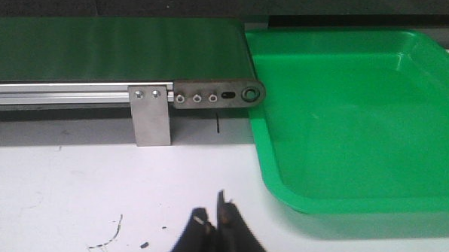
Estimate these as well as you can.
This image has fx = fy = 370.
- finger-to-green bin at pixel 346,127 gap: 309mm
